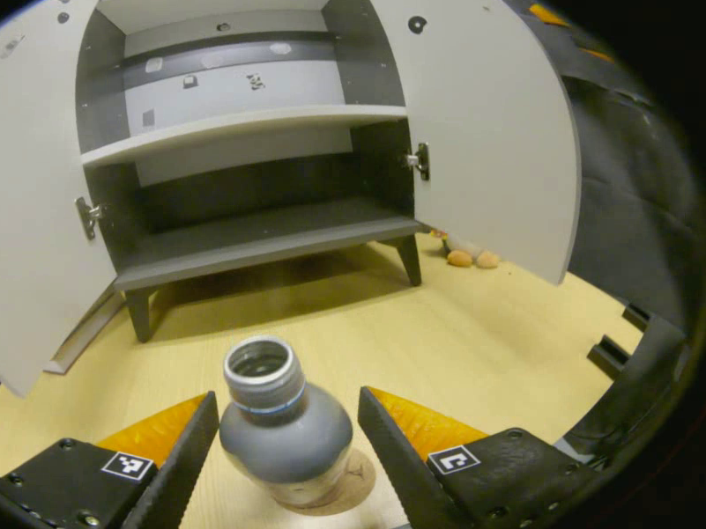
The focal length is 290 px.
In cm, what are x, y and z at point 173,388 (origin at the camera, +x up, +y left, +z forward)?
(-17.0, 20.3, 25.1)

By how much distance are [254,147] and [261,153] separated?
0.81 inches

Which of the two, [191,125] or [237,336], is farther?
[237,336]

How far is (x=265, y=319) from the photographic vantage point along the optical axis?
0.39 metres

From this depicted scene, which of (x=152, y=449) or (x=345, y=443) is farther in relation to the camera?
(x=345, y=443)

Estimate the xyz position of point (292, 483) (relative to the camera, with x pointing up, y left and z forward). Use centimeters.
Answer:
(-11.0, 1.9, 8.6)

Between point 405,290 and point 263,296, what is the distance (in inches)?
9.10

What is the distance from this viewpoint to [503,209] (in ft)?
0.84

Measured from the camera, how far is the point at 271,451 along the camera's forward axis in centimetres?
8.6

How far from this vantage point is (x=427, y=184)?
0.36 meters

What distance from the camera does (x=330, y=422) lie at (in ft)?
0.34

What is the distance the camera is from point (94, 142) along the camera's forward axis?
0.808 feet

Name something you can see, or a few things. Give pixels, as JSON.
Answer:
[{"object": "coaster", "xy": [353, 488]}]

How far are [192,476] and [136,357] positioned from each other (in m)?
0.34

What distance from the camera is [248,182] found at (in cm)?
51.5

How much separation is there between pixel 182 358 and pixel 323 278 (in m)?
0.28

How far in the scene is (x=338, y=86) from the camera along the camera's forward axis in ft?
1.73

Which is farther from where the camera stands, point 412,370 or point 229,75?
point 229,75
